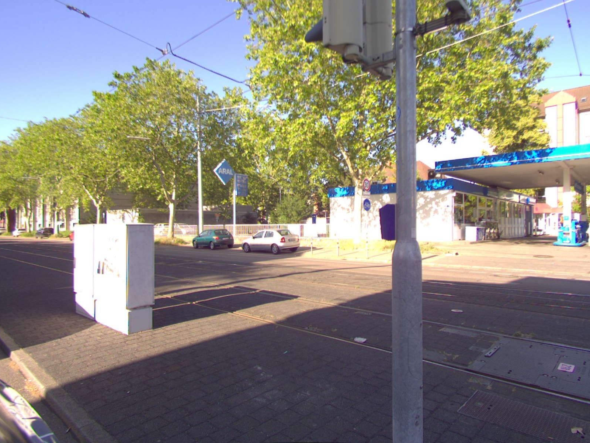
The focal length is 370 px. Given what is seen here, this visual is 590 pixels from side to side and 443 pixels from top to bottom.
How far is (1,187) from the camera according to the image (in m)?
59.0

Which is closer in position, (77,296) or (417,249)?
(77,296)

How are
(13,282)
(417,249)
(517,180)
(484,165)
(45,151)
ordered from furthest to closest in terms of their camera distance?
(45,151) → (517,180) → (484,165) → (417,249) → (13,282)

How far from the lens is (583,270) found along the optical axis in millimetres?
11954

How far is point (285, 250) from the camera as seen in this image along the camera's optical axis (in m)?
21.2

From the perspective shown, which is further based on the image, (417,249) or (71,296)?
(417,249)

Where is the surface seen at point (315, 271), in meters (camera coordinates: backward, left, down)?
(-11.28, -0.64, 1.48)

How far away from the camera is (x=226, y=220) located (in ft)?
175

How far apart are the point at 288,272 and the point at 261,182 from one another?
169 ft

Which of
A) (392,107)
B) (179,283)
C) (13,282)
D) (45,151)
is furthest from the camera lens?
(45,151)

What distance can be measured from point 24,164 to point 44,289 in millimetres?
52616

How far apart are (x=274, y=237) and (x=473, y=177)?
14.8 meters

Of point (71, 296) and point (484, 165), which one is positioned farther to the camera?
point (484, 165)

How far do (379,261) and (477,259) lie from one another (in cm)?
413

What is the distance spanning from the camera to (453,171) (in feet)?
73.2

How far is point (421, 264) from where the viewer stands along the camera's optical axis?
50.1 feet

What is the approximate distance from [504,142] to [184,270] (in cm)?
4880

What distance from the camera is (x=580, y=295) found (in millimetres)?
6795

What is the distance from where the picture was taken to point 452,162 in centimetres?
2217

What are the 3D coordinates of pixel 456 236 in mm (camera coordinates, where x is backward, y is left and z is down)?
(-23069, -10309, 902)

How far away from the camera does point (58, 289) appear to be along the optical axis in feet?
28.0

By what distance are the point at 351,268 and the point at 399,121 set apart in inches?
435

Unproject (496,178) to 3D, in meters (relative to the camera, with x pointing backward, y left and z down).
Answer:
(-26.23, -14.69, -3.01)
